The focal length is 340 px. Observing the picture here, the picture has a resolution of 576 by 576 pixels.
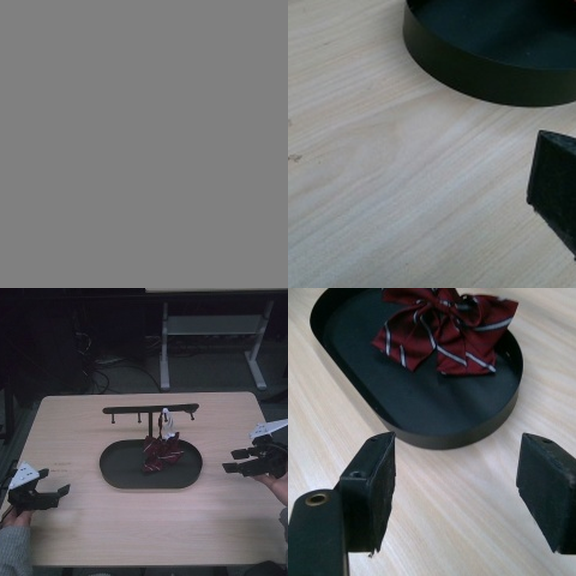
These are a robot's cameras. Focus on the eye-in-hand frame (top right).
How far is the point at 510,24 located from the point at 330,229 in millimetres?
210

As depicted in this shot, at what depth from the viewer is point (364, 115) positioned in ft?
0.663

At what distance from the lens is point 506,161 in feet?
0.638

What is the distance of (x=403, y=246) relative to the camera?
15.7 cm

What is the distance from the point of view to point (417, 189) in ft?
0.577

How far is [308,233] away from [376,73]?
0.388 ft

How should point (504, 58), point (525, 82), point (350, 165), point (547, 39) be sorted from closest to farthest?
point (350, 165) < point (525, 82) < point (504, 58) < point (547, 39)

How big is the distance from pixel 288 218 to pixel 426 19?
0.609ft

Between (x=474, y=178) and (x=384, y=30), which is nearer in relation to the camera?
(x=474, y=178)

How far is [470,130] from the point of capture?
20.5 cm

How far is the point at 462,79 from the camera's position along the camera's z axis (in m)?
0.217

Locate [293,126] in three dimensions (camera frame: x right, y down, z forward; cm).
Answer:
(-8.2, -1.0, 18.9)

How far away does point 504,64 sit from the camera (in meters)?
0.199

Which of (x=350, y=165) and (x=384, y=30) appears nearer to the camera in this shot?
(x=350, y=165)

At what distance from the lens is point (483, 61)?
20.2 centimetres

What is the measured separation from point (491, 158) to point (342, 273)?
0.099m

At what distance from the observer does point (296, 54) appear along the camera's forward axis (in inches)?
9.01

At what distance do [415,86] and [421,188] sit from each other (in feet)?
0.253

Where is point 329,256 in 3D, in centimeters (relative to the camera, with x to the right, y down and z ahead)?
(-4.6, 5.1, 14.8)

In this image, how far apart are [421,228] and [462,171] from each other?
0.132 feet

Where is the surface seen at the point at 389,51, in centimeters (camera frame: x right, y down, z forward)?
(-3.1, -6.7, 24.2)

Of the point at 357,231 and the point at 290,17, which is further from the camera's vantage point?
the point at 290,17

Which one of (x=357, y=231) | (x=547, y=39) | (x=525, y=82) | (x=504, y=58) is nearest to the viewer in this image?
(x=357, y=231)
